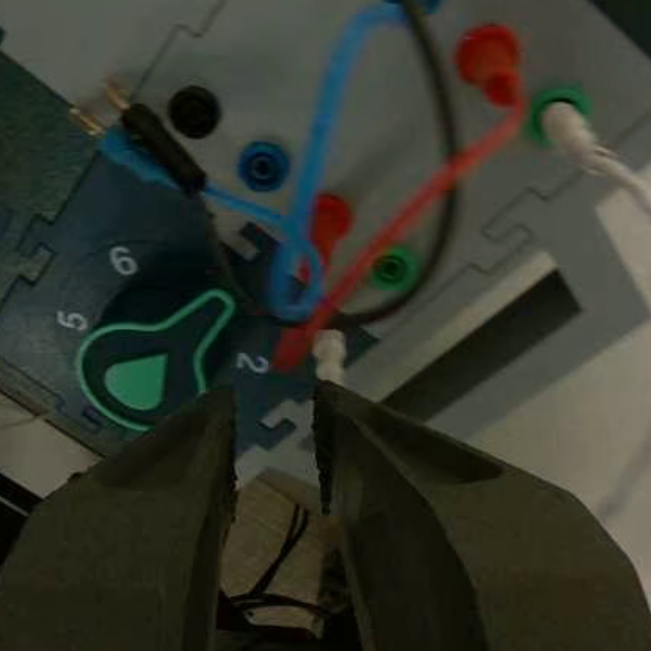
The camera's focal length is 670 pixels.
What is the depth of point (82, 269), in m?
0.211
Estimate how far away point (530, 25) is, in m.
0.148
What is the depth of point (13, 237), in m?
0.211
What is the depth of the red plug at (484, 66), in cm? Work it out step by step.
True size ~ 1.3 cm
Edge pixels: (457, 67), (518, 65)
Size in pixels = sqrt((518 - 457)**2 + (67 - 65)**2) = 61 px
Depth = focal length * true size / size in pixels = 670 * 1.3 / 61 = 14.3 cm
